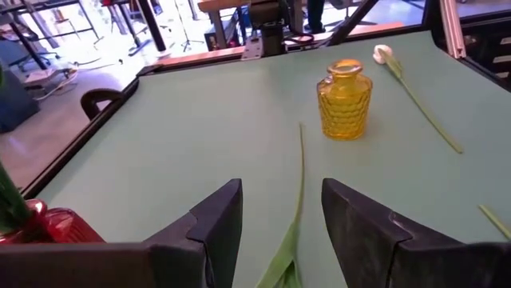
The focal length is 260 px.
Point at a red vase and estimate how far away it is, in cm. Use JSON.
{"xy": [56, 225], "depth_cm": 17.7}
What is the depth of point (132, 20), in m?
3.67
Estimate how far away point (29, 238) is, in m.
0.17
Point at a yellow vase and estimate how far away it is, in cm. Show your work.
Pixel: (345, 88)
Edges: (344, 59), (344, 139)
Size in the image = 139 − 59 = 80 px
True size ≈ 10.8 cm
Distance from the camera = focal length × true size ÷ size in the image = 260 × 10.8 ÷ 80 = 35.1 cm
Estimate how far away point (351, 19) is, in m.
0.59
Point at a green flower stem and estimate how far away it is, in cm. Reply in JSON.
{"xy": [490, 215], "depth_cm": 24.4}
